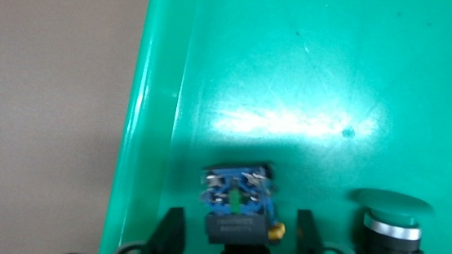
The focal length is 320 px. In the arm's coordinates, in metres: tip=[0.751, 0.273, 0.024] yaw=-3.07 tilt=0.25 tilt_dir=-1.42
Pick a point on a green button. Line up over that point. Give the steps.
Green button: at (237, 199)
Going straight down, the gripper lands at: (242, 225)
Error right in the image ≈ -0.001 m
Error up in the image ≈ 0.015 m
Image right, in the arm's axes = (cos(yaw), sin(yaw)) = (cos(-3.07), sin(-3.07)) = (-0.997, -0.072)
Image up, in the arm's axes = (-sin(yaw), cos(yaw)) = (0.072, -0.997)
Move = error right * image right + error up * image up = -0.001 * (-0.997, -0.072) + 0.015 * (0.072, -0.997) = (0.002, -0.015) m
Goal = tip + move = (0.751, 0.273) + (0.002, -0.015) = (0.753, 0.258) m
Length of the move = sqrt(0.002^2 + (-0.015)^2) = 0.015 m
Lined up to begin with (within 0.02 m)? 0.015 < 0.02, so yes
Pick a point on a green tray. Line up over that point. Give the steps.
Green tray: at (269, 36)
Going straight down, the gripper lands at: (242, 225)
Error right in the image ≈ 0.017 m
Error up in the image ≈ 0.110 m
Image right, in the arm's axes = (cos(yaw), sin(yaw)) = (cos(-3.07), sin(-3.07)) = (-0.997, -0.072)
Image up, in the arm's axes = (-sin(yaw), cos(yaw)) = (0.072, -0.997)
Move = error right * image right + error up * image up = 0.017 * (-0.997, -0.072) + 0.110 * (0.072, -0.997) = (-0.009, -0.111) m
Goal = tip + move = (0.751, 0.273) + (-0.009, -0.111) = (0.742, 0.162) m
Length of the move = sqrt((-0.009)^2 + (-0.111)^2) = 0.111 m
Lined up to begin with (within 0.02 m)? 0.111 >= 0.02, so no
